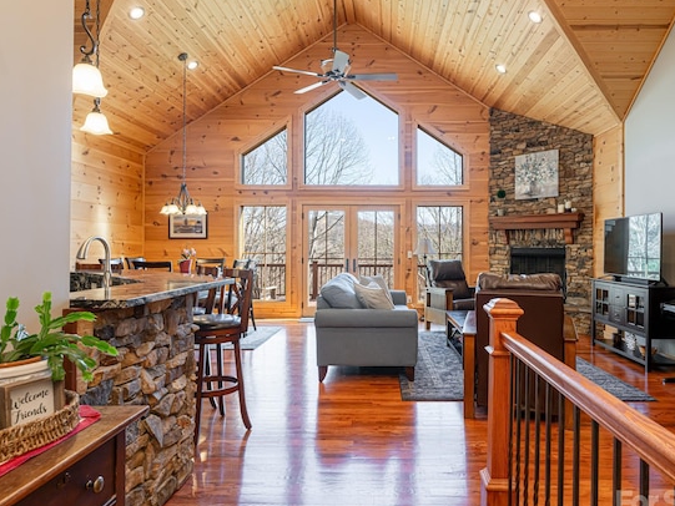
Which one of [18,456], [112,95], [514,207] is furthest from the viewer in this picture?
[514,207]

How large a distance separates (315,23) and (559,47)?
394 cm

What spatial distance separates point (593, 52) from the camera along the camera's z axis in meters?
5.06

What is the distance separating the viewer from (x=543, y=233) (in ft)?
23.3

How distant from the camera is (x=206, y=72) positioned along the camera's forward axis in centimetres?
690

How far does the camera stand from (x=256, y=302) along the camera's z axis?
7938 millimetres

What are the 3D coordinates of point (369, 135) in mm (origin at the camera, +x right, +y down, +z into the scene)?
(599, -2155, 8073)

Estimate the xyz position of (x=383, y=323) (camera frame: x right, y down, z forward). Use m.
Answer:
(0.43, 0.65, 3.99)

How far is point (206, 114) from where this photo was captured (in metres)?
8.08

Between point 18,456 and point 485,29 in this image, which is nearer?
point 18,456

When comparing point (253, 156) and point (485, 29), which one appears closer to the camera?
point (485, 29)

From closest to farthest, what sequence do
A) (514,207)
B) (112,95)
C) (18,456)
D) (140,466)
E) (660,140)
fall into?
(18,456) → (140,466) → (660,140) → (112,95) → (514,207)

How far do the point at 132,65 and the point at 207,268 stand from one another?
3.06 meters

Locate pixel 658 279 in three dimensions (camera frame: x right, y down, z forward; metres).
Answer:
(3.36, 0.28, 4.51)

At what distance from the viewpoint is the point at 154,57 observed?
586cm

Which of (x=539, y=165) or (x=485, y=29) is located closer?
(x=485, y=29)

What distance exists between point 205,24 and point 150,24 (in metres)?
0.79

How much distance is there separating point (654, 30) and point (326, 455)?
5.60 m

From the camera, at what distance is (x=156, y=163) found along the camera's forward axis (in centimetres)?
815

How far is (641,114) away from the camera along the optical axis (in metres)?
5.42

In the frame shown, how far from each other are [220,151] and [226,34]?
226 centimetres

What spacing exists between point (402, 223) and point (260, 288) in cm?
286

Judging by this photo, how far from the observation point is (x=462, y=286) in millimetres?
6529
